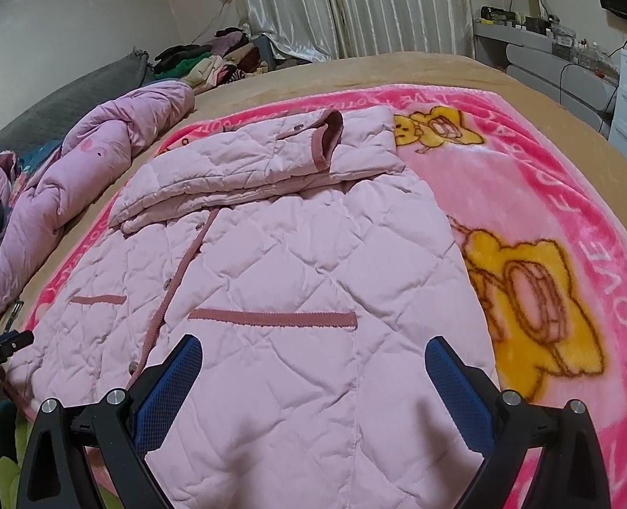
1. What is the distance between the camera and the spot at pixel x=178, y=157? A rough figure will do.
0.41 m
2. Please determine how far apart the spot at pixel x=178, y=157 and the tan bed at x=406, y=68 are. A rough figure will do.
0.98 m
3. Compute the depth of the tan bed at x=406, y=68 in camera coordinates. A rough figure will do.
0.89 m
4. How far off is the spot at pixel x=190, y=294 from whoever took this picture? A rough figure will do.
0.24 m
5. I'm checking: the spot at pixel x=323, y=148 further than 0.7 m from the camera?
No
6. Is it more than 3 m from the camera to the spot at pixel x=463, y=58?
No
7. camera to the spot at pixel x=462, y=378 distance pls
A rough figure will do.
0.08 m
